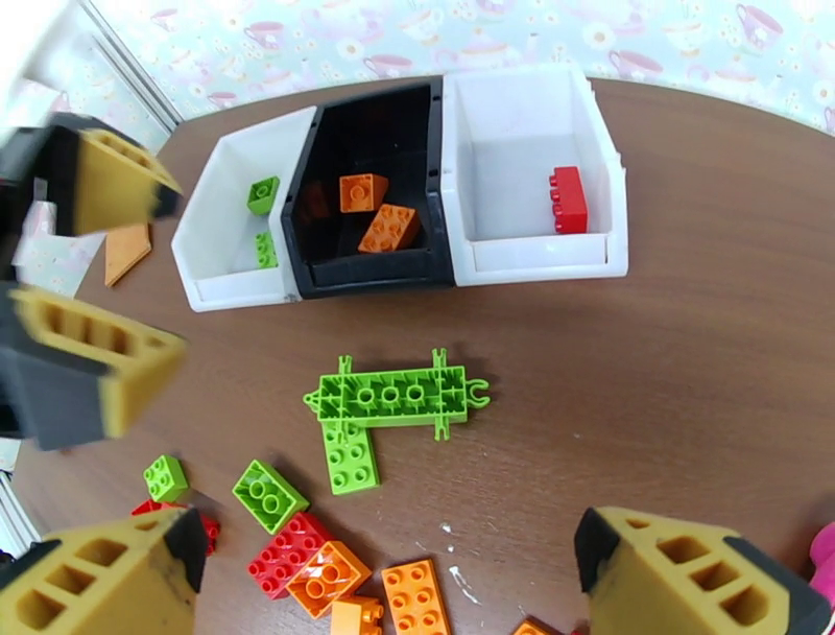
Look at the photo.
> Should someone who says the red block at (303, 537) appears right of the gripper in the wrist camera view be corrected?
Yes
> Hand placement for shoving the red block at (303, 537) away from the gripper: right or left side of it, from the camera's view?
Right
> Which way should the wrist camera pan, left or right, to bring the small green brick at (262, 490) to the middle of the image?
Left
